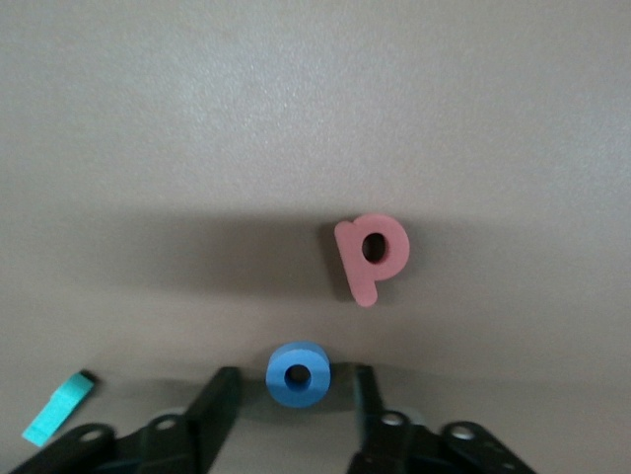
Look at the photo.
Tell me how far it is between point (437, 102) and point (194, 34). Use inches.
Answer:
3.5
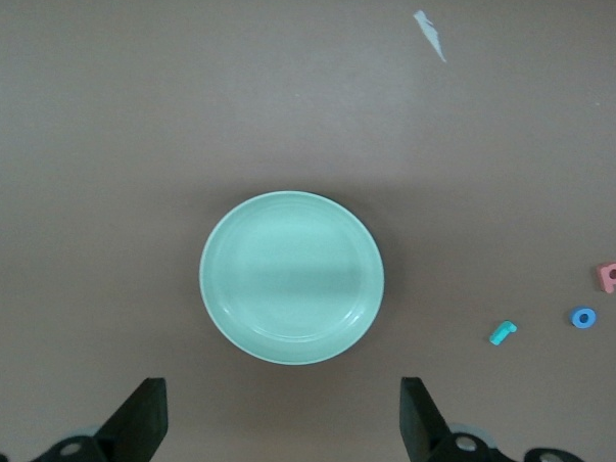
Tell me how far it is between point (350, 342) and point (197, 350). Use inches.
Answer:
7.3
